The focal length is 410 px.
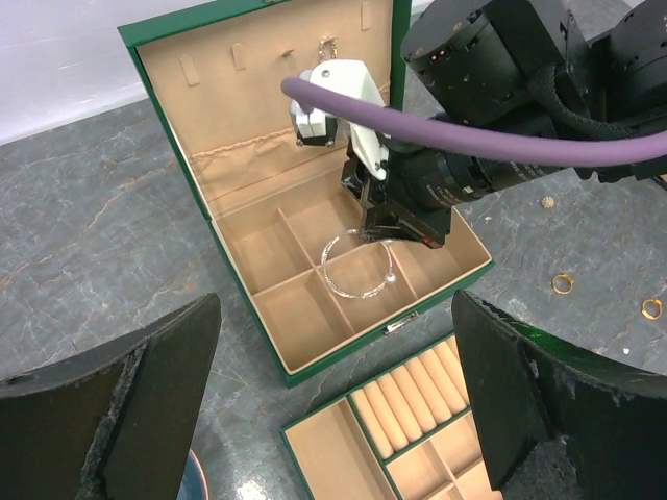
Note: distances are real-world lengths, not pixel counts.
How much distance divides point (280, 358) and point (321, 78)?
218mm

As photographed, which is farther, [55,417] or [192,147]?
[192,147]

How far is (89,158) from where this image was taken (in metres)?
0.479

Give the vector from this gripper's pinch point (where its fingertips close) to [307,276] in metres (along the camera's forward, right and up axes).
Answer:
(0.262, -0.030, -0.007)

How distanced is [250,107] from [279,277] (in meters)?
0.171

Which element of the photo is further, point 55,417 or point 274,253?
point 274,253

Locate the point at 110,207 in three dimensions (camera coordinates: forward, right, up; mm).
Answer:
(454, -256, 49)

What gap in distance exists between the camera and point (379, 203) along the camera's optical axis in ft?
0.907

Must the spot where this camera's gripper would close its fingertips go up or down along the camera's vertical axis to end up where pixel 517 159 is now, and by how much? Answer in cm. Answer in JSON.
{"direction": "up", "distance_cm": 5.0}

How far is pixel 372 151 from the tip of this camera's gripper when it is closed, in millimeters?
152

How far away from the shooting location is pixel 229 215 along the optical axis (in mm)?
399

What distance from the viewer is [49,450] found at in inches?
2.45

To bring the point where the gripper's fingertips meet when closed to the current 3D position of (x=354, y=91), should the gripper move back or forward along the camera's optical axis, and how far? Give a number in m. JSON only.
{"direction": "forward", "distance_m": 0.105}

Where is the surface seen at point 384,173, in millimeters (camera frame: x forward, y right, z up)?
(284, 31, 54)

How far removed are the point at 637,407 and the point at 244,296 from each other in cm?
33.8

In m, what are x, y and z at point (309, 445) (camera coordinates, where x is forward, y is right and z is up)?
(0.368, -0.028, -0.176)

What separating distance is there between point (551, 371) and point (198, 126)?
1.098ft

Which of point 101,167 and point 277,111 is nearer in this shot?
point 277,111

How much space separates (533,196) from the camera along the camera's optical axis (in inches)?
20.10

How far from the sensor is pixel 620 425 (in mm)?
61

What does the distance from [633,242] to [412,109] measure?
323 mm

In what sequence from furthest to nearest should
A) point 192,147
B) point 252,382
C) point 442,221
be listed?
point 252,382 → point 192,147 → point 442,221

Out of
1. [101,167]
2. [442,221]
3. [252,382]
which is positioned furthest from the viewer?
[101,167]

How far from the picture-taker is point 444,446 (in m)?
0.375

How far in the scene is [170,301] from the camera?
1.366ft

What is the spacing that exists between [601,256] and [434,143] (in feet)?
1.455

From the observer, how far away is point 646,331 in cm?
44.6
